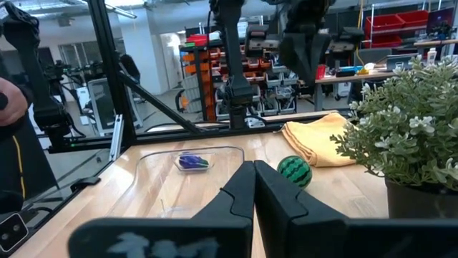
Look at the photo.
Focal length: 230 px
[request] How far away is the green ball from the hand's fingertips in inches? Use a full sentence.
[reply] From the end effector fingertips to the green ball it is 12.4 inches.
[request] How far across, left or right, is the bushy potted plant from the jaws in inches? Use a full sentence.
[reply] I need to move sideways to line up with the bushy potted plant, and the move is 6.3 inches to the right.
